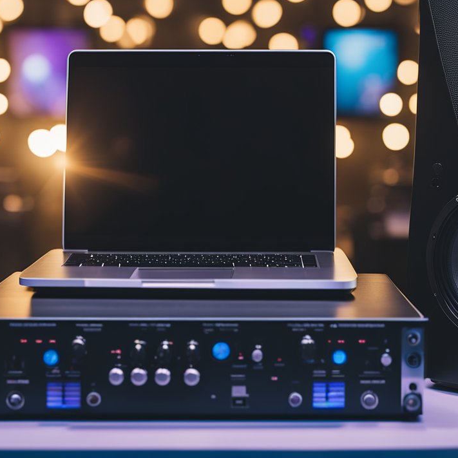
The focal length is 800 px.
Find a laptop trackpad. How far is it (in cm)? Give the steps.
Pixel: (182, 274)
Opposite edges: (130, 276), (232, 273)
Apparent span = √((232 − 130)² + (276 − 273)²) = 102 px
Physical span ≈ 11.4 cm
Depth = focal length × physical span ÷ apparent span = 800 × 11.4 ÷ 102 = 89.4 cm
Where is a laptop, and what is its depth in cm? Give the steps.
Pixel: (199, 172)
Opposite edges: (65, 185), (335, 161)
Apparent span = √((335 − 65)² + (185 − 161)²) = 271 px
Physical span ≈ 34.5 cm
Depth = focal length × physical span ÷ apparent span = 800 × 34.5 ÷ 271 = 101.8 cm
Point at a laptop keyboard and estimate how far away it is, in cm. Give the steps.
Pixel: (191, 261)
Opposite edges: (66, 261), (315, 261)
Apparent span = 315 − 66 = 249 px
Physical span ≈ 29.9 cm
Depth = focal length × physical span ÷ apparent span = 800 × 29.9 ÷ 249 = 96.1 cm
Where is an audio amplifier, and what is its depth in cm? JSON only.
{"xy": [197, 357], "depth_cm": 78.6}
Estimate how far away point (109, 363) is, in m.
0.790
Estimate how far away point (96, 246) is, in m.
1.014
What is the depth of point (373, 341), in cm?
78.8
